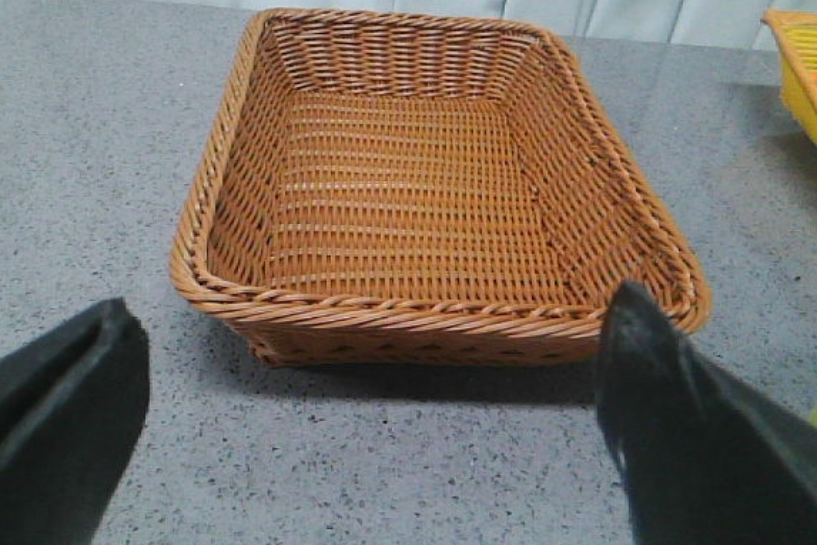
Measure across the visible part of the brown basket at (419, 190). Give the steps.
Actual size ≈ 24.1 cm
Edge pixels: (193, 187), (649, 187)
Apparent size = 649 − 193 = 456 px
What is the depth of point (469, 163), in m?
0.493
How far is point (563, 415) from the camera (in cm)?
33.4
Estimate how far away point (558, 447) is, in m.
0.320
